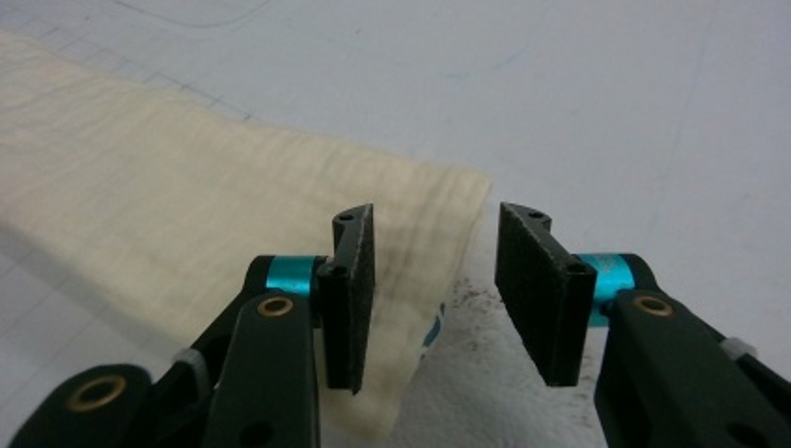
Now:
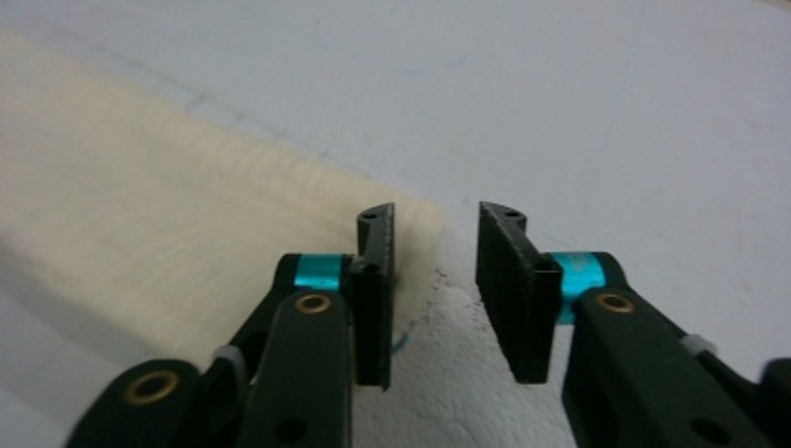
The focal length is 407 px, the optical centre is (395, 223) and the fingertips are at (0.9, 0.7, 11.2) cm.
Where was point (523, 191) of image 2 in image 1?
[580, 197]
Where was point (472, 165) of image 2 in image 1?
[522, 170]
